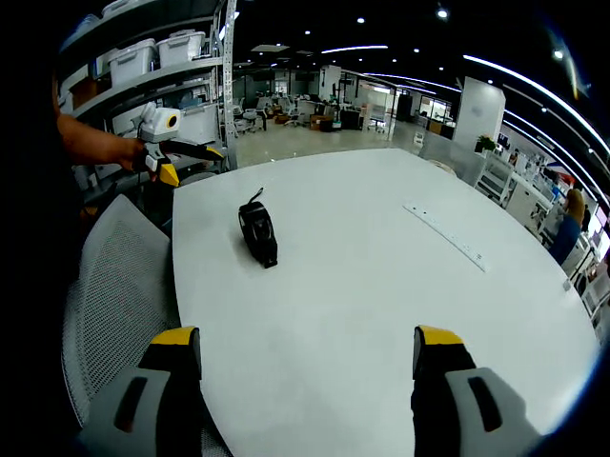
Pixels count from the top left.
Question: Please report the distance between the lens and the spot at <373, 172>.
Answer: 0.678 m

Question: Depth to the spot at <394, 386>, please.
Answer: 0.191 m

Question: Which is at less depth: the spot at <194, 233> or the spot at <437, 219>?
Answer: The spot at <194, 233>

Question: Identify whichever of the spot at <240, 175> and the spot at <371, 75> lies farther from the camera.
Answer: The spot at <371, 75>

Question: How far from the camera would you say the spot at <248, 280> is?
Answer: 0.316 m

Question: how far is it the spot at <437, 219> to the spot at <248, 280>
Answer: 0.502 m

